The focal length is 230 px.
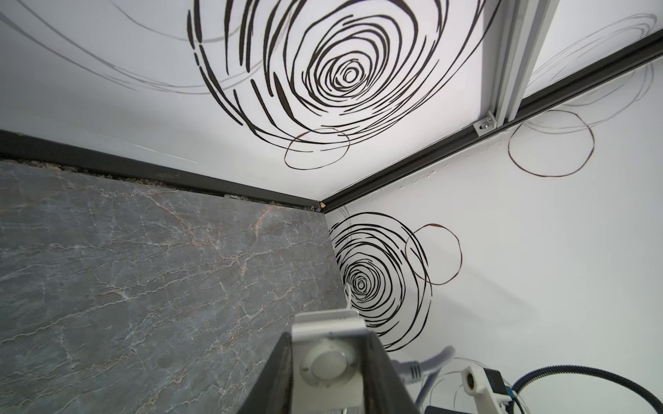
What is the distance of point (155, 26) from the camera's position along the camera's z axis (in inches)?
7.05

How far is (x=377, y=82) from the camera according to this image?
0.981 feet

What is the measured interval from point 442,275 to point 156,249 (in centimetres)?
50.6

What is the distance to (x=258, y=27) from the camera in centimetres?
20.1

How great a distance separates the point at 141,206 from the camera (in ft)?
0.85

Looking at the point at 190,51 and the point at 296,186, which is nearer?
the point at 190,51

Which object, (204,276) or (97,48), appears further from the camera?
(204,276)

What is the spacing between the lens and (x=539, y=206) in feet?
1.40

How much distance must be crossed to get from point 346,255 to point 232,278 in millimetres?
351

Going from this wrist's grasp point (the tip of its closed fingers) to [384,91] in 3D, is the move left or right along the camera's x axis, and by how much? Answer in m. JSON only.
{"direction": "right", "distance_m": 0.075}

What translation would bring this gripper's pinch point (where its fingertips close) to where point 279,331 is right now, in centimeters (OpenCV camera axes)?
(-7.5, 12.4, 25.7)

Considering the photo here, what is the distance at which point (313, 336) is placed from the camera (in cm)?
8.1

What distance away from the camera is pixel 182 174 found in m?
0.32

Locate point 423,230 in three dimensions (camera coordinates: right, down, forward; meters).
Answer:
(0.215, 0.045, 0.526)

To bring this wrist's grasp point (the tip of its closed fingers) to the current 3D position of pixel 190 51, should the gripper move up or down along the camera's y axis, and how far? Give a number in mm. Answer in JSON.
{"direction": "up", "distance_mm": 180}

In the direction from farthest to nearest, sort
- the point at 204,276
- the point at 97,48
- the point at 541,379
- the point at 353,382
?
1. the point at 541,379
2. the point at 204,276
3. the point at 97,48
4. the point at 353,382

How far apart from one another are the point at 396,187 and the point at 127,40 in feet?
1.67

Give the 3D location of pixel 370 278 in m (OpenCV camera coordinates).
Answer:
(0.103, 0.162, 0.581)

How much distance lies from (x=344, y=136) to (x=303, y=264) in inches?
9.42

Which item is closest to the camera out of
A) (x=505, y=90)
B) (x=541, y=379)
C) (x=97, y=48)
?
(x=97, y=48)

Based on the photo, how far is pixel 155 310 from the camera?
23.6cm

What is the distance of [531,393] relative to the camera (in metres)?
0.41

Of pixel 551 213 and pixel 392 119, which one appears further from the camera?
pixel 551 213

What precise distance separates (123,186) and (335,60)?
26.3cm

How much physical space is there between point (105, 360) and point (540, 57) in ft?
2.00

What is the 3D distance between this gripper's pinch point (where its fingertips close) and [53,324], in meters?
0.23

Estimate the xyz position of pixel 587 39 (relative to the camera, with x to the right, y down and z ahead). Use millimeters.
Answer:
(365, -225, 327)
